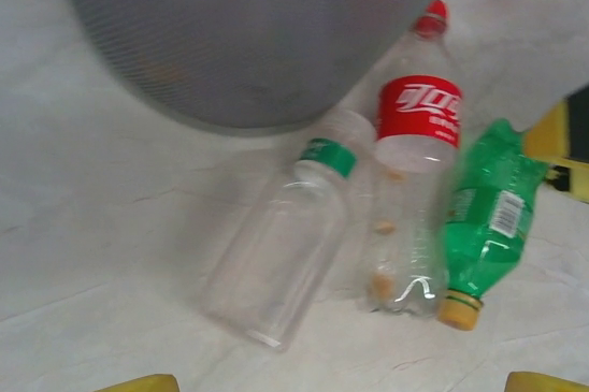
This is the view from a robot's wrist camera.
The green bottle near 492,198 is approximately 55mm in width.
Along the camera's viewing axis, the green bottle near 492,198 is 292mm out.
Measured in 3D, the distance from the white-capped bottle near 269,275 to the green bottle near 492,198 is 162mm.
